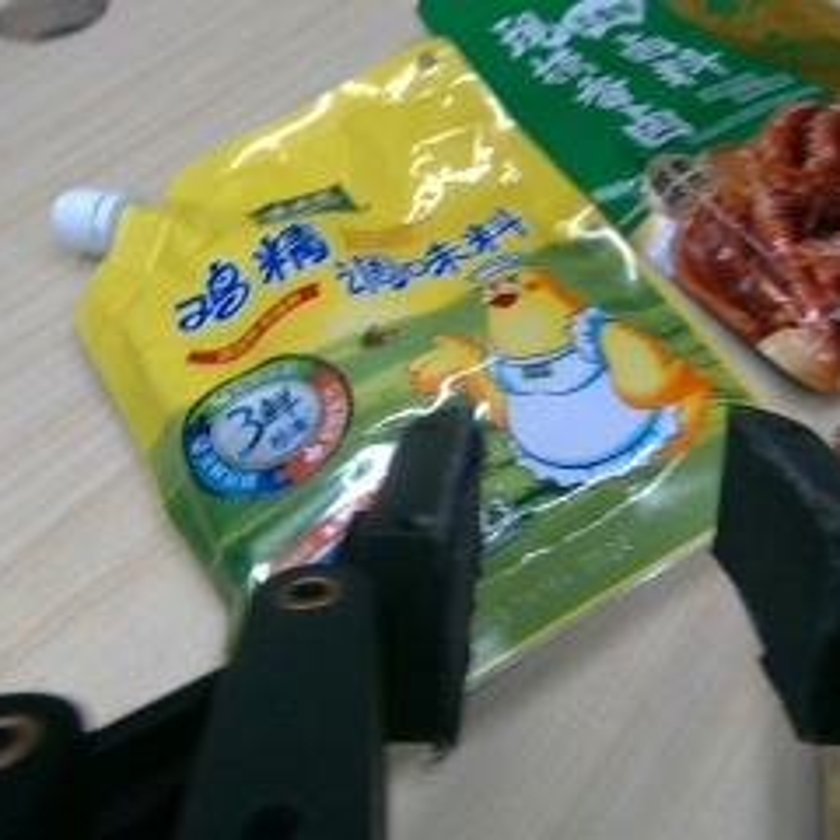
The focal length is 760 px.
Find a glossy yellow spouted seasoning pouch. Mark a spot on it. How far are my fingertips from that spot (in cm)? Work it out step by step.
Where the fingertips would meet: at (600, 470), depth: about 11.4 cm
Glossy yellow spouted seasoning pouch: at (369, 271), depth: about 21.5 cm
Forward = object depth - fingertip depth = 21.5 - 11.4 = 10.1 cm
Right of the fingertips: about -5.7 cm
Down from the fingertips: about -5.0 cm
Total distance = sqrt(forward^2 + right^2 + down^2) = sqrt(10.1^2 + (-5.7)^2 + (-5.0)^2) = 12.6 cm
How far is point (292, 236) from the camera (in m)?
0.222
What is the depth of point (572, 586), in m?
0.164
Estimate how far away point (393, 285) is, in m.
0.211
